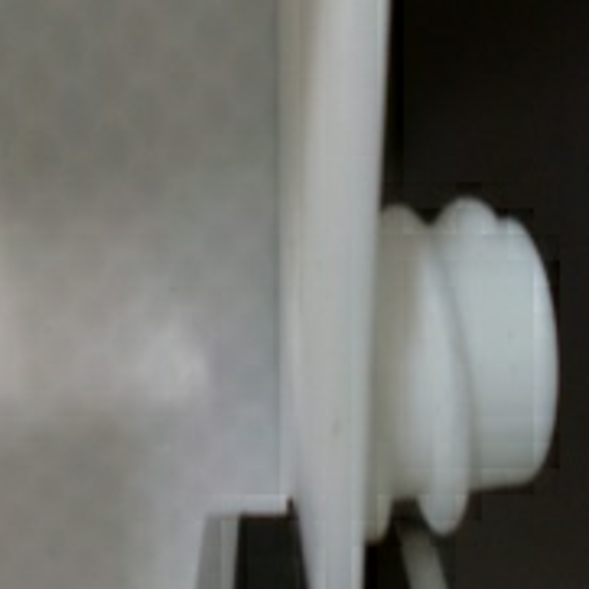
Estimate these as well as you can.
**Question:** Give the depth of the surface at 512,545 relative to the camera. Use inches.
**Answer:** About 4.8 in.

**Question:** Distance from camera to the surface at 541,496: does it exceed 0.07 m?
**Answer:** Yes.

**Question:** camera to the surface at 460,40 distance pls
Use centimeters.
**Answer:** About 9.2 cm.

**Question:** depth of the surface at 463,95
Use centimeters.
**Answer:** About 9.4 cm.

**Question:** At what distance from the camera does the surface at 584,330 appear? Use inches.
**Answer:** About 4.4 in.

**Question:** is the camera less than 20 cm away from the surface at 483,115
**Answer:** Yes.

